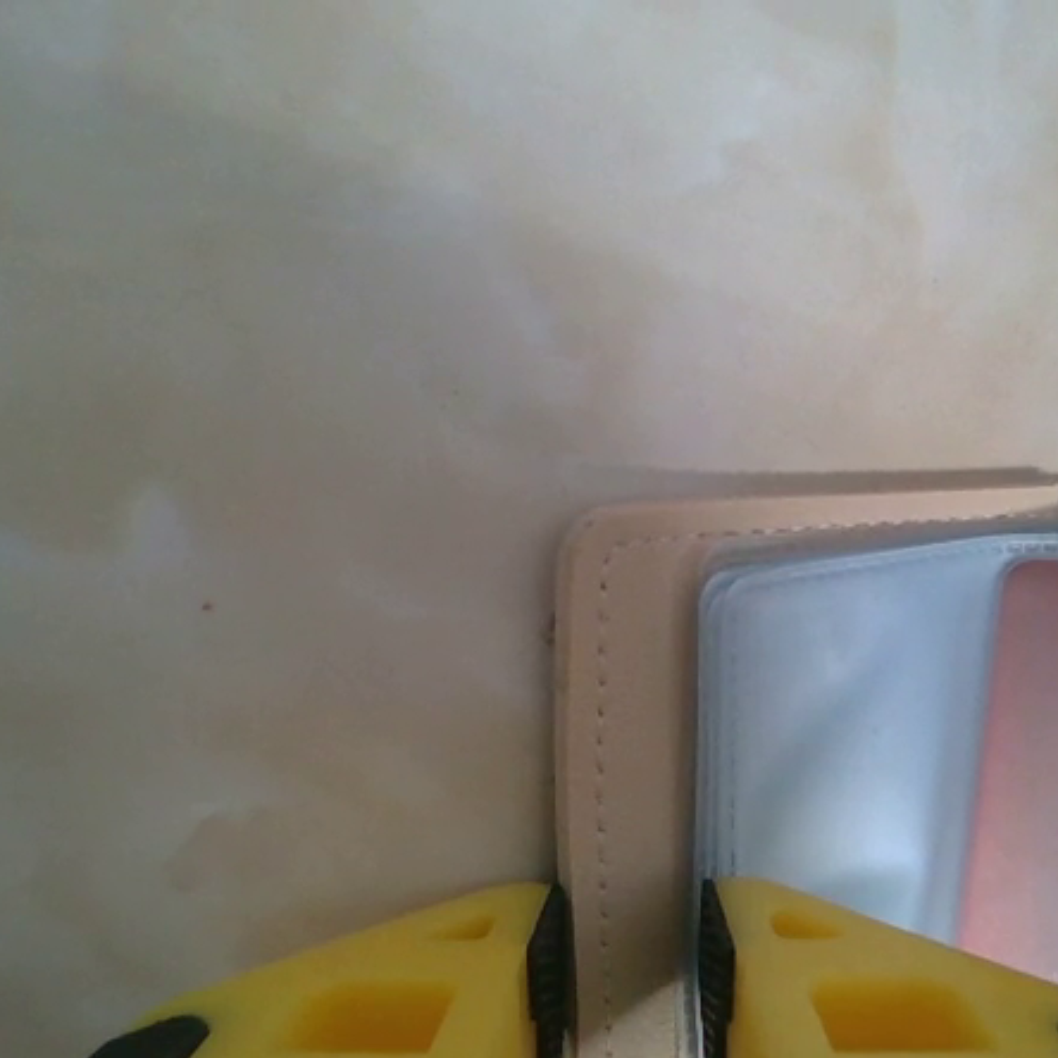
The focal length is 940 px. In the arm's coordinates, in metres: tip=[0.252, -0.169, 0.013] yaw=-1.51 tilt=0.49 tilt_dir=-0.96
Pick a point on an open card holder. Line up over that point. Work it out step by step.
Open card holder: at (623, 718)
Spot straight below the gripper: (633, 922)
Gap right in the image ≈ -0.001 m
Gap up in the image ≈ 0.021 m
Image right, in the arm's axes = (cos(yaw), sin(yaw)) = (cos(-1.51), sin(-1.51)) = (0.061, -0.998)
Image up, in the arm's axes = (-sin(yaw), cos(yaw)) = (0.998, 0.061)
Move = gap right × image right + gap up × image up = -0.001 × (0.061, -0.998) + 0.021 × (0.998, 0.061) = (0.021, 0.002) m
Target = tip + move = (0.252, -0.169) + (0.021, 0.002) = (0.273, -0.167) m
Length of the move = √(0.021² + 0.002²) = 0.021 m
Lined up to begin with (within 0.02 m)? 0.021 ≥ 0.02, so no
